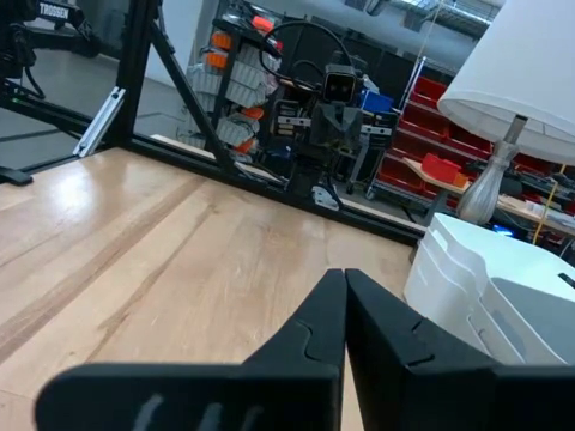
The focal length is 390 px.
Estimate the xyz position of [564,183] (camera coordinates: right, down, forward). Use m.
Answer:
(2.504, -0.286, 3.393)

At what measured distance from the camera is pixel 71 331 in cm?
30.1

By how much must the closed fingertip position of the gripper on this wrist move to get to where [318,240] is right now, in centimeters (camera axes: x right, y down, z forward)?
(3.6, 2.1, 53.0)

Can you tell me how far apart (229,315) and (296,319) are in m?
0.322

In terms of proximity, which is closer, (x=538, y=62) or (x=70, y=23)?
(x=538, y=62)

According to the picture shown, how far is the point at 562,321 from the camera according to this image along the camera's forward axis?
1.199 ft

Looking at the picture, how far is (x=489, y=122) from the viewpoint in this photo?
0.630 metres

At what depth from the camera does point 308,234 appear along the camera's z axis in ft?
2.125

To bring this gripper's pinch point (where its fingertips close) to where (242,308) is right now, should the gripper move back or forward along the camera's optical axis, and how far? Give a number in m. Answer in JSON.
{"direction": "forward", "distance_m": 0.293}

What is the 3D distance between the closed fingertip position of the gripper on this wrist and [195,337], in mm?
264

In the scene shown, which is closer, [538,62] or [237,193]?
[538,62]

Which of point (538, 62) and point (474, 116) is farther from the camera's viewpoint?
point (474, 116)

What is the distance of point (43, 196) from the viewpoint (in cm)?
47.8

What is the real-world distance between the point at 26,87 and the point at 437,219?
30.55 inches

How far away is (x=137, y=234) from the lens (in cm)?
46.9

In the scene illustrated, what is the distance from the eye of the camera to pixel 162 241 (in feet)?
1.553

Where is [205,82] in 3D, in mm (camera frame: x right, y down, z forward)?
(-554, -905, 2662)

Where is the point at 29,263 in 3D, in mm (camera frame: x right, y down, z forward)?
(-233, 44, 357)

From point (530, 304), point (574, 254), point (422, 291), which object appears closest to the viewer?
point (530, 304)

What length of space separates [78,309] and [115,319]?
0.030 metres

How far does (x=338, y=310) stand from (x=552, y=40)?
1.934ft

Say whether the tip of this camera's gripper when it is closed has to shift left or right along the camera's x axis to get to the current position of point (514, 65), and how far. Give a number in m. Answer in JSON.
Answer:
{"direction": "right", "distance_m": 0.287}

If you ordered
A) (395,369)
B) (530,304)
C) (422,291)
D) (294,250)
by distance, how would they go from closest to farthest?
(395,369)
(530,304)
(422,291)
(294,250)

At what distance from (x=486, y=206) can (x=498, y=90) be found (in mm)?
198

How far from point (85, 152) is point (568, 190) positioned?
372.9 cm

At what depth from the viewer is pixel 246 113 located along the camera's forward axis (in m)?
2.881

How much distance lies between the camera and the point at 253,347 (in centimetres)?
35.0
